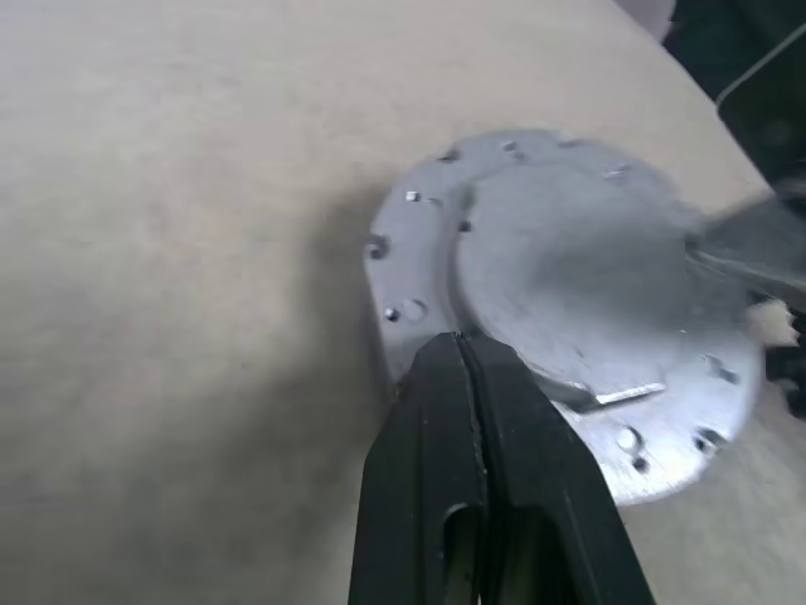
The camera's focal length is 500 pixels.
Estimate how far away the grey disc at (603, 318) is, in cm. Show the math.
Physical size ≈ 9.8 cm
Opposite edges: (384, 202), (753, 398)
Apparent size = sqrt((753 - 384)^2 + (398 - 202)^2) = 418 px
Depth = focal length * physical size / apparent size = 500 * 9.8 / 418 = 11.7 cm
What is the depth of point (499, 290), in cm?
11.1
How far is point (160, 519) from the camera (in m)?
0.095
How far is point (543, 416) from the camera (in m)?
0.067
